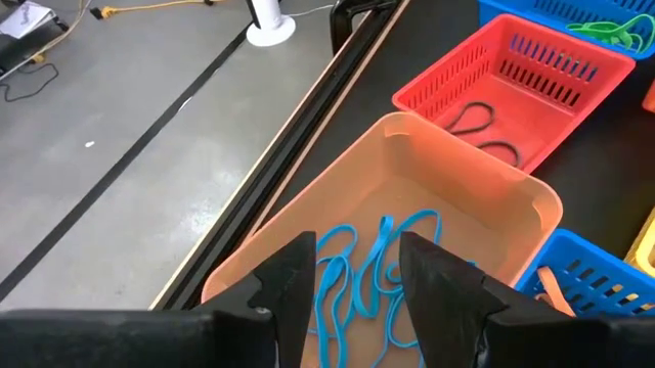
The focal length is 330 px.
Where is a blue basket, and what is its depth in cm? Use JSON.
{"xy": [606, 287], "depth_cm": 18.5}
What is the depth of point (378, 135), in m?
0.243
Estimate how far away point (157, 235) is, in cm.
126.6
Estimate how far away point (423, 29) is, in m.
0.401
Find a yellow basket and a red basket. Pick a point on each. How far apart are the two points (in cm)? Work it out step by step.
Yellow basket: pixel (640, 257), depth: about 17.4 cm
Red basket: pixel (542, 76), depth: about 30.0 cm
Offset across the image: about 14.2 cm
Depth offset = 30.0 - 17.4 = 12.6 cm
Distance = sqrt(offset across the image^2 + depth offset^2) = sqrt(14.2^2 + 12.6^2) = 19.0 cm
